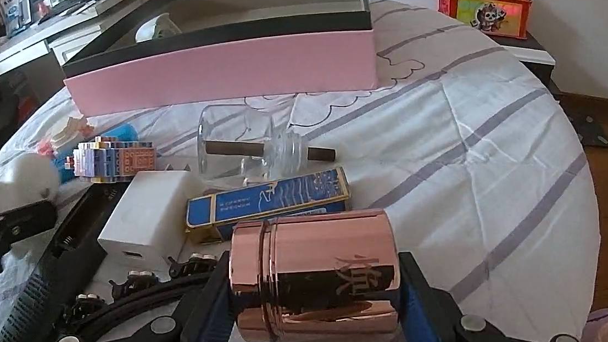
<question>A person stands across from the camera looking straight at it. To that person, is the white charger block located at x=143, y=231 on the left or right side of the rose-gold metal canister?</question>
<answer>Right.</answer>
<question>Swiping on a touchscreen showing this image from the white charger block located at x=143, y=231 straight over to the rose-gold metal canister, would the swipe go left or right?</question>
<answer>Right.</answer>
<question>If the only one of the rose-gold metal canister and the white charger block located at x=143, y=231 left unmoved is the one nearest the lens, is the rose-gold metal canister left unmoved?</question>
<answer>Yes.</answer>
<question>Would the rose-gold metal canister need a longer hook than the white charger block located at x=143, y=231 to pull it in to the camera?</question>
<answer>No.</answer>
